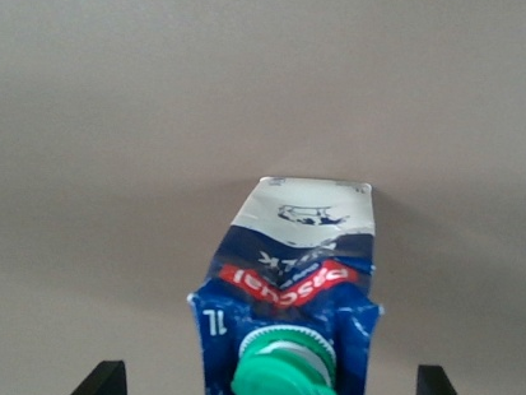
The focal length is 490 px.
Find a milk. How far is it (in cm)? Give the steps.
Location: (287, 311)
Endpoints: (199, 337), (371, 342)
Size in pixels = sqrt((371 - 199)^2 + (342 - 337)^2) = 172 px
Real size: about 5.4 cm
Depth = focal length * real size / size in pixels = 490 * 5.4 / 172 = 15.4 cm
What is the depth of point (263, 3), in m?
0.307
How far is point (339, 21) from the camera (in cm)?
30.6
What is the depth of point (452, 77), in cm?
30.8
